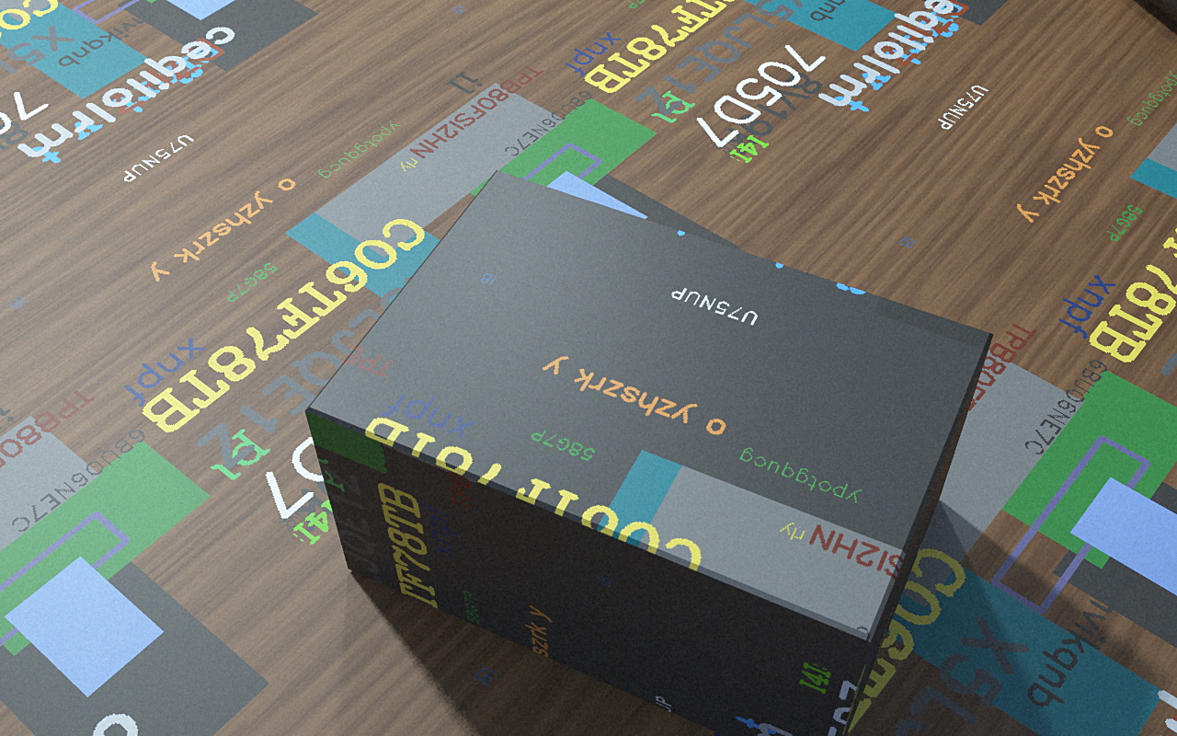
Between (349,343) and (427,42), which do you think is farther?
(427,42)

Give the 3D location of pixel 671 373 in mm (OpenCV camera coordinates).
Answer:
(17, 1, 269)

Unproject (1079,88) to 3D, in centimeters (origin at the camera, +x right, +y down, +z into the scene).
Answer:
(15.2, -8.7, 42.0)

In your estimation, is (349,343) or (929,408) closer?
(929,408)

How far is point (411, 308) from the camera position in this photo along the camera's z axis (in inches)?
11.07

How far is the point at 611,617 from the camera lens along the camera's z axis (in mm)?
268

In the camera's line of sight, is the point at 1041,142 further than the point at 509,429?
Yes

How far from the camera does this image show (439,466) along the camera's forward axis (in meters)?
0.256

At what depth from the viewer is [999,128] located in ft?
1.338

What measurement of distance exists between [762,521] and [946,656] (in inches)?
2.97

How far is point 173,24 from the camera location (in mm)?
446

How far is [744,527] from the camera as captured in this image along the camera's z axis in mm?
245

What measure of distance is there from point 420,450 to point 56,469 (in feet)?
0.399

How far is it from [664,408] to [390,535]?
0.222 feet

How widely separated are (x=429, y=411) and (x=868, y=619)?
92mm

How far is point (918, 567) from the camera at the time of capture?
1.014 ft

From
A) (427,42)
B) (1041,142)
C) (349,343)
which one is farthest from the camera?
(427,42)

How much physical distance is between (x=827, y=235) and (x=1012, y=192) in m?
0.058

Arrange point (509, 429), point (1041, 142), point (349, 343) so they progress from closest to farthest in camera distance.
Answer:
point (509, 429), point (349, 343), point (1041, 142)

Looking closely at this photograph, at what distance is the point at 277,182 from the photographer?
395 mm

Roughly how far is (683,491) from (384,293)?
0.470 ft

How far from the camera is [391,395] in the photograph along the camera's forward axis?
266 millimetres

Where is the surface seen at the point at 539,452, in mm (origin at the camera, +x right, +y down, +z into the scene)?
(-9, 16, 257)
